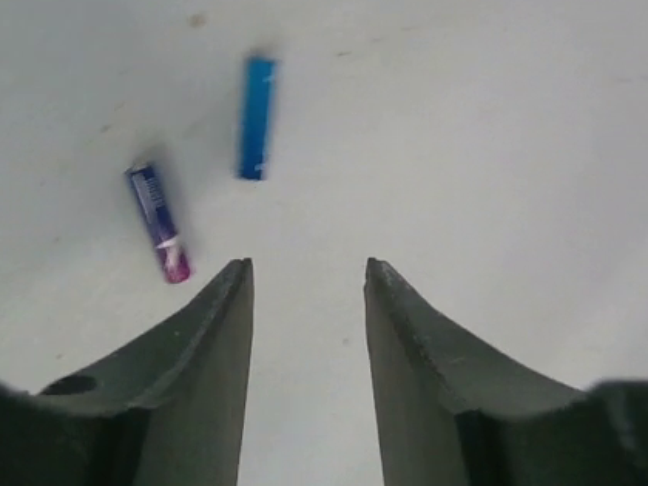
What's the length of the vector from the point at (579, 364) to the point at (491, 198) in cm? It comes to 13.0cm.
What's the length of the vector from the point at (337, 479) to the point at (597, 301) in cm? It comes to 17.2cm.
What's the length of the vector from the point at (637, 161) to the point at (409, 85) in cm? It comes to 15.4cm.
